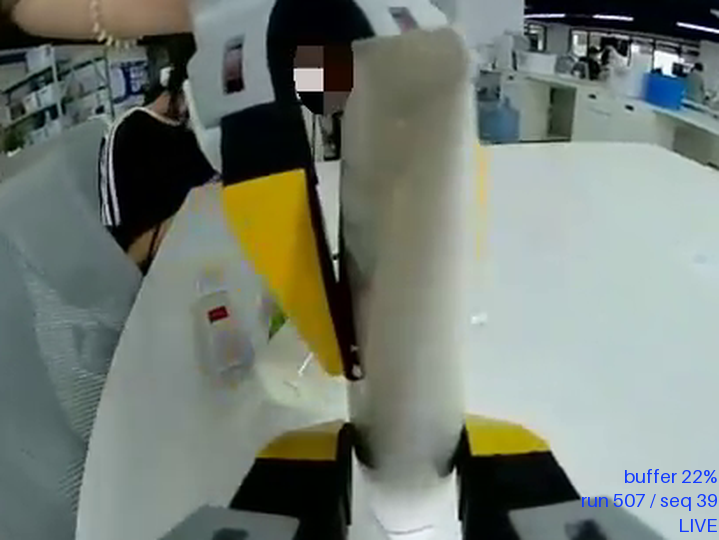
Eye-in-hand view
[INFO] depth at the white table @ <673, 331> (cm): 21.5
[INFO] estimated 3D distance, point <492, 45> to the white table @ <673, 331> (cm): 435.5
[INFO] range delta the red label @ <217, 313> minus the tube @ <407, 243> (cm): 18.5
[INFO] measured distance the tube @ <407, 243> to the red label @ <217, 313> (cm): 21.9
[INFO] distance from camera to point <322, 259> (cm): 9.1
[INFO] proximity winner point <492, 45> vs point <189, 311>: point <189, 311>
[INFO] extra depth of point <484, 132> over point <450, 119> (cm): 327.7
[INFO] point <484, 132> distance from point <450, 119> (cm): 373.7
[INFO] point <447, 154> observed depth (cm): 6.1
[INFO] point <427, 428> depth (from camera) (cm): 8.8
